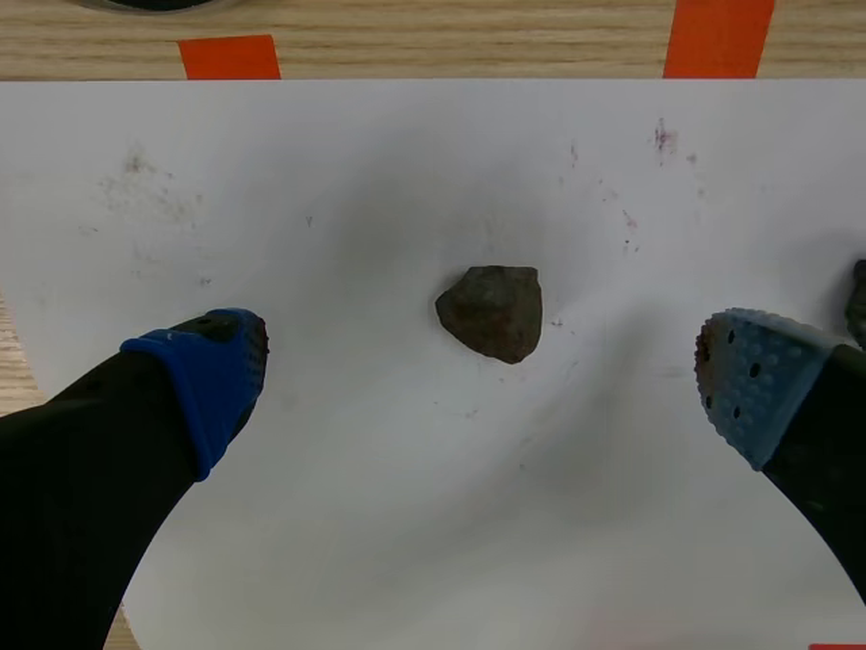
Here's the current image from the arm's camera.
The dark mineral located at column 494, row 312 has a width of 2.5cm.
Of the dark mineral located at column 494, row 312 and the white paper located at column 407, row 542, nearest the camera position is the dark mineral.
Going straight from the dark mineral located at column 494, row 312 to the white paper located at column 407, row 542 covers 10.0cm.
